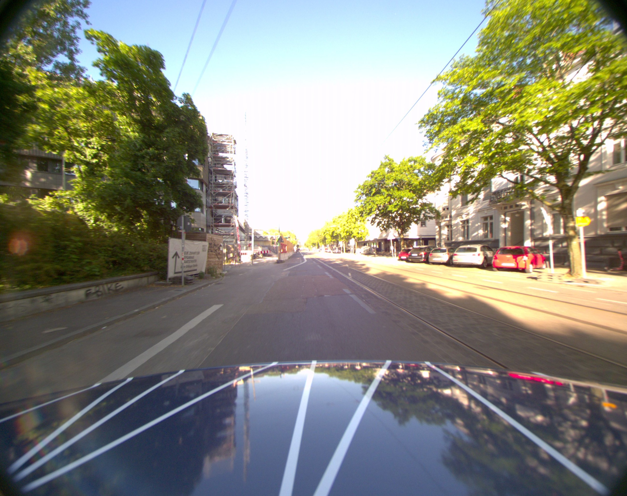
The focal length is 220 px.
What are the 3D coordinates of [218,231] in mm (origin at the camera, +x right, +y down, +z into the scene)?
(-17700, -3392, 40519)

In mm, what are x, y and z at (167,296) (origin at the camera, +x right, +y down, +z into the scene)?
(-5265, 1659, 7892)

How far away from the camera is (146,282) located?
29.5 feet

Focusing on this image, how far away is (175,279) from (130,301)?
2.49 m

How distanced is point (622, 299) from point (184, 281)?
15784 millimetres

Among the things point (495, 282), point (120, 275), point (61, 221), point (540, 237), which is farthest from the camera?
point (540, 237)

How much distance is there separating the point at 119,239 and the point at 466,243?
1086 inches

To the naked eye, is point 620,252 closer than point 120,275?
No

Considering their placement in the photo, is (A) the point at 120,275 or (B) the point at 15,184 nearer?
(B) the point at 15,184

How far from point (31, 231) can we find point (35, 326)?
2.67 m

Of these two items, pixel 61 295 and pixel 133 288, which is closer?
pixel 61 295

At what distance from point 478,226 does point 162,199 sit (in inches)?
1011

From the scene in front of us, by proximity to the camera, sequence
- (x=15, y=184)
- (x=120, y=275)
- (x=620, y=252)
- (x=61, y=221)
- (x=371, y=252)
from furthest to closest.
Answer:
(x=371, y=252)
(x=620, y=252)
(x=120, y=275)
(x=61, y=221)
(x=15, y=184)

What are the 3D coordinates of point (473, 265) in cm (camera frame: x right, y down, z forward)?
(1072, 99, 1490)

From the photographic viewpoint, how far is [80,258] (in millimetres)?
7473

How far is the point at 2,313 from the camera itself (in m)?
4.68

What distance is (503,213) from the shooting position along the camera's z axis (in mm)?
18486

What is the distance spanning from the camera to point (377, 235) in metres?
49.9

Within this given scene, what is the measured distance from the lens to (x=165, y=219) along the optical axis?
33.0ft

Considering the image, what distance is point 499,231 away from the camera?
63.8ft

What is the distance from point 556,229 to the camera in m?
15.6

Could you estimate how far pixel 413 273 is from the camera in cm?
1409

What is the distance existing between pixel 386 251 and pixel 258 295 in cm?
4140
